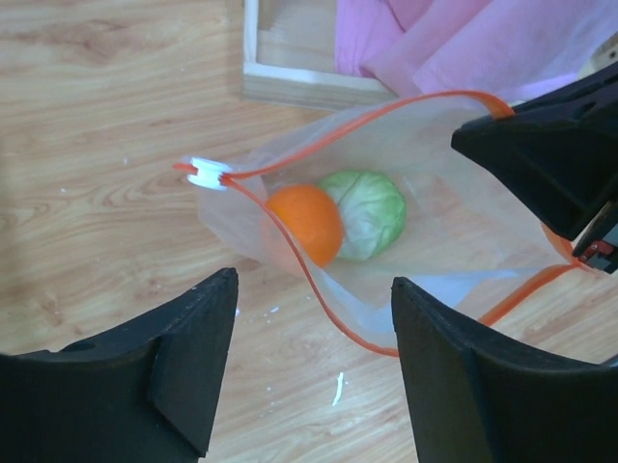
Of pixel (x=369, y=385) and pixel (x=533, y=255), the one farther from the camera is pixel (x=533, y=255).
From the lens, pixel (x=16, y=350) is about 13.2 inches away.
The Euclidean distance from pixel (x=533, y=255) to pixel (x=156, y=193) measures 18.1 inches.
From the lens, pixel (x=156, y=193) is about 15.3 inches away.
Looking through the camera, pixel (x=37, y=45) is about 15.4 inches away.
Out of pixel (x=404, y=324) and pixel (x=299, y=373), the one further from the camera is pixel (x=299, y=373).
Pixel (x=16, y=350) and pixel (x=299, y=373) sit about 10.2 inches from each other.
